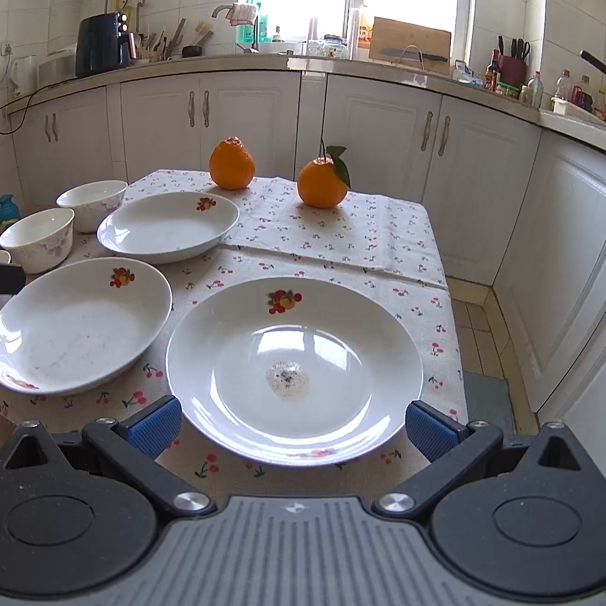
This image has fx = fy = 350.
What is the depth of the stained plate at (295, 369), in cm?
24.1
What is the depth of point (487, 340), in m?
1.162
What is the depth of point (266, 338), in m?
0.292
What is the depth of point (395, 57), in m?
1.130
